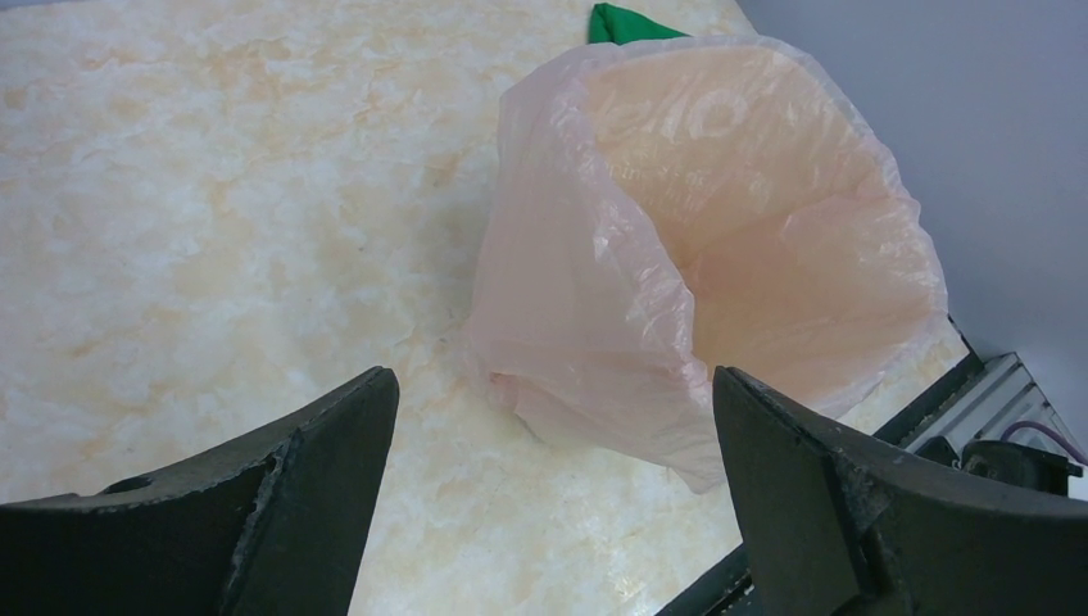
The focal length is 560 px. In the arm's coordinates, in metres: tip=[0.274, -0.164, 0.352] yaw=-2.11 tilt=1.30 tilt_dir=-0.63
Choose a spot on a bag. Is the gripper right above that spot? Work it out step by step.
Bag: pixel (708, 240)
Spot straight below the gripper: (421, 494)
Gap right in the picture ≈ 0.187 m
Gap up in the picture ≈ 0.183 m
Picture right, in the arm's axes = (cos(yaw), sin(yaw)) = (cos(-2.11), sin(-2.11)) = (-0.513, -0.858)
Picture up, in the arm's axes = (-sin(yaw), cos(yaw)) = (0.858, -0.513)
Move = gap right * picture right + gap up * picture up = 0.187 * (-0.513, -0.858) + 0.183 * (0.858, -0.513) = (0.061, -0.254) m
New position = tip + move = (0.274, -0.164) + (0.061, -0.254) = (0.335, -0.418) m
Length of the move = sqrt(0.061^2 + (-0.254)^2) = 0.261 m
Lined up (within 0.02 m)? 0.261 >= 0.02, so no
